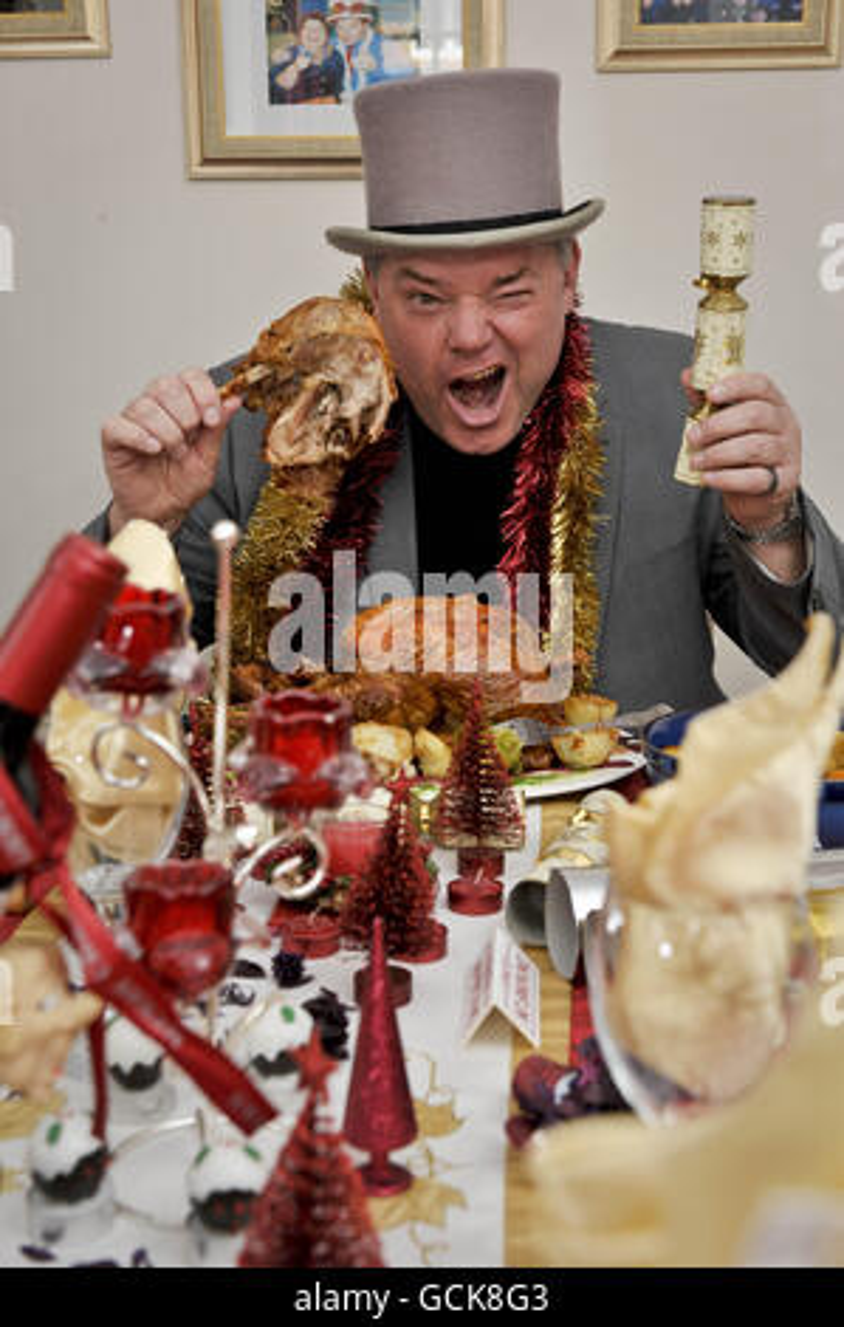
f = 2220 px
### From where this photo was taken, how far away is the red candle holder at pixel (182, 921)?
1.030m

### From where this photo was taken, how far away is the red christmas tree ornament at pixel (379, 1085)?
1.123m

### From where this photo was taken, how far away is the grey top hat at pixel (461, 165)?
1.915m

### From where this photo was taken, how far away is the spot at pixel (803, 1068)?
0.836m

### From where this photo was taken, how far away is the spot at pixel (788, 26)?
2.592m

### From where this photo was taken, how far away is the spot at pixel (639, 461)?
2.124m

